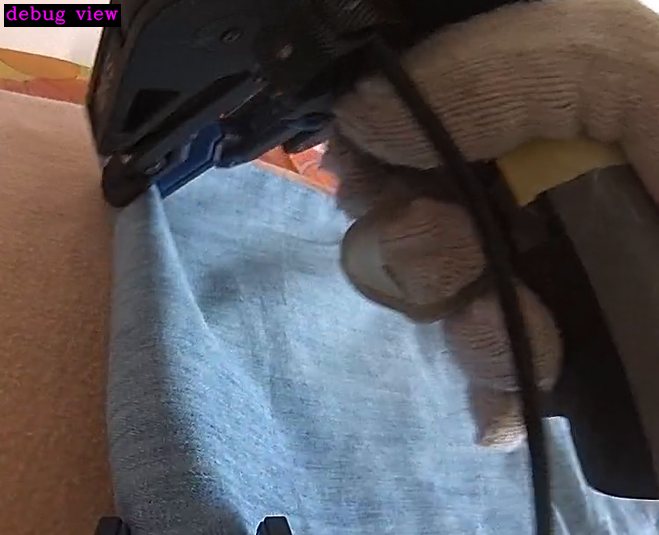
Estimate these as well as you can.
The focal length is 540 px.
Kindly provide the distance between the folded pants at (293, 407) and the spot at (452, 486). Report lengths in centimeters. around 6.8 cm
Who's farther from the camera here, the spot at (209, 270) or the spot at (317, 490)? the spot at (209, 270)
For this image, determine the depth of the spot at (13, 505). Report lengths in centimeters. around 10.1 cm
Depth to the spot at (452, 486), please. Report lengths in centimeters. around 18.2 cm
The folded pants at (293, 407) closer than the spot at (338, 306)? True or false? true
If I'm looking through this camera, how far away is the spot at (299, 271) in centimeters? around 22.6 cm
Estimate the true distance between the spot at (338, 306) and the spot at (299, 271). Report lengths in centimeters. around 2.2 cm
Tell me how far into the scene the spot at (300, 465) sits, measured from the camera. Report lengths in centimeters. around 15.0 cm
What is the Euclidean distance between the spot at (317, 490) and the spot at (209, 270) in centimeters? around 9.1 cm
